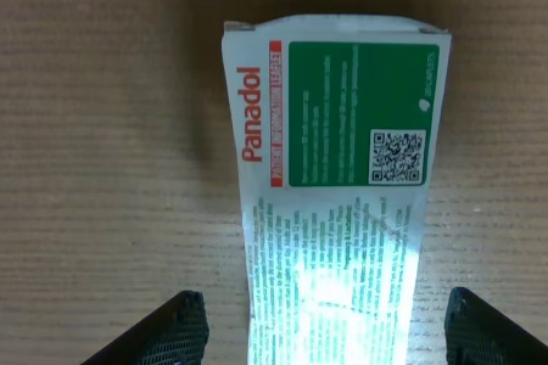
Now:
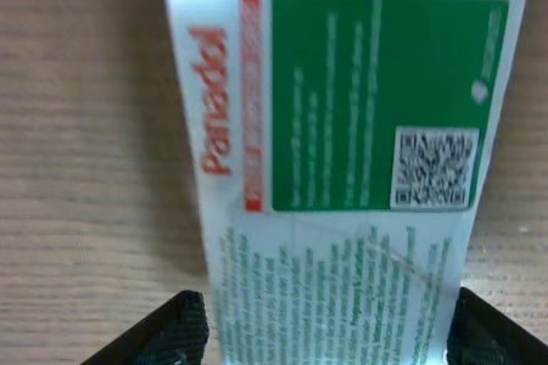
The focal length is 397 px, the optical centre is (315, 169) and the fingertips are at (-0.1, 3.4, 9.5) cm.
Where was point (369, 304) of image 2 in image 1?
[356, 253]
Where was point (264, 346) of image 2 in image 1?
[283, 285]
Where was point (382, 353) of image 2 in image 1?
[367, 291]
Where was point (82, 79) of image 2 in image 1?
[146, 101]
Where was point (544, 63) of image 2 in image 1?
[483, 85]
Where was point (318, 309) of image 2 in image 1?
[321, 257]
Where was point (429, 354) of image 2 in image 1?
[401, 294]
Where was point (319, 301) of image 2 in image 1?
[321, 251]
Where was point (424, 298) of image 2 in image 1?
[395, 249]
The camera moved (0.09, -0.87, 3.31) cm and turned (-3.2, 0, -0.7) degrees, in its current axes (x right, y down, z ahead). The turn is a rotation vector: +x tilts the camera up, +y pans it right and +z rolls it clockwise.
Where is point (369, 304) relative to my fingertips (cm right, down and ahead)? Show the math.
In image 1: (356, 253)
Lens distortion: small
Corrected for the turn = (356, 253) rotated by (3.2, 0, 0.7) degrees = (355, 231)
Parallax in y = 231 - 304 = -73 px
Pixels from centre = 231 - 169 = 62 px
Depth = (focal length * move down - pixels from centre * move ahead) / parallax = (397 * (-0.87) - 62 * 3.31) / (-73) = (-345.39 - 205.22) / (-73) = -550.61 / (-73) = 7.5 cm
Right of the camera = (x - centre x) * depth / focal length = (369 - 315) * 7.5 / 397 = 1.0 cm
Down from the camera = (y - centre y) * depth / focal length = (304 - 169) * 7.5 / 397 = 2.6 cm
From the fingertips = (right, down, depth) - fingertips = (1.0, 2.6, 7.5) - (-0.1, 3.4, 9.5) = (1.1, -0.8, -2.0) cm
Would the fingertips close on that exact spot? maybe
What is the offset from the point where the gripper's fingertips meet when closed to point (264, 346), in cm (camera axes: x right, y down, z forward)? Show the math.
In image 1: (283, 285)
Lens distortion: small
Corrected for the turn = (283, 285) rotated by (3.2, 0, 0.7) degrees = (282, 261)
Parallax in y = 261 - 346 = -85 px
Pixels from centre = 261 - 169 = 92 px
Depth = (focal length * move down - pixels from centre * move ahead) / parallax = (397 * (-0.87) - 92 * 3.31) / (-85) = (-345.39 - 304.52) / (-85) = -649.91 / (-85) = 7.6 cm
Right of the camera = (x - centre x) * depth / focal length = (264 - 315) * 7.6 / 397 = -1.0 cm
Down from the camera = (y - centre y) * depth / focal length = (346 - 169) * 7.6 / 397 = 3.4 cm
From the fingertips = (right, down, depth) - fingertips = (-1.0, 3.4, 7.6) - (-0.1, 3.4, 9.5) = (-0.9, 0.0, -1.9) cm
Would the fingertips close on that exact spot? yes
